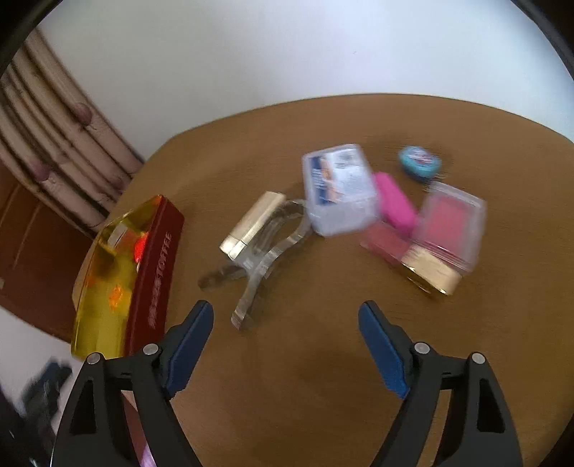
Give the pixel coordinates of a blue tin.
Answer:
[419,161]

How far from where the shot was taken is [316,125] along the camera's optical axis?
29.9cm

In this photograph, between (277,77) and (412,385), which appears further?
(277,77)

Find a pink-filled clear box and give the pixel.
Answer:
[448, 226]

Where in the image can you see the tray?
[157,266]

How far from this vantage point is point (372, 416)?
10.5 centimetres

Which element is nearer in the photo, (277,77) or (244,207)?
(244,207)

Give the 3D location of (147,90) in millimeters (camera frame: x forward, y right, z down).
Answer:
(452, -416, -454)

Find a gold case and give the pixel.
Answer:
(253, 224)

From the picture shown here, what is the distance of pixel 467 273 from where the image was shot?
0.13 m

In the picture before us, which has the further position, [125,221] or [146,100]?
[146,100]

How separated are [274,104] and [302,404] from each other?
49.5 centimetres

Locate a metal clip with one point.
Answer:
(261, 259)

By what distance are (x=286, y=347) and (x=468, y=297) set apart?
0.14m

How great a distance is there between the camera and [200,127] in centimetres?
51.1

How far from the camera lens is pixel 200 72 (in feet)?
1.27

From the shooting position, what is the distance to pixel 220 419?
13.3cm

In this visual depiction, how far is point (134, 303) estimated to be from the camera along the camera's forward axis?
19.7 centimetres

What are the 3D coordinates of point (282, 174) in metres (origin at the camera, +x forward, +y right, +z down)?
(0.262, -0.006, -0.082)

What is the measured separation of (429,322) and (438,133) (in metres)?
0.23

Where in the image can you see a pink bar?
(394, 204)

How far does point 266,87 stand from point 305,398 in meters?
0.52

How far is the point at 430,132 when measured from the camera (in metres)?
0.22
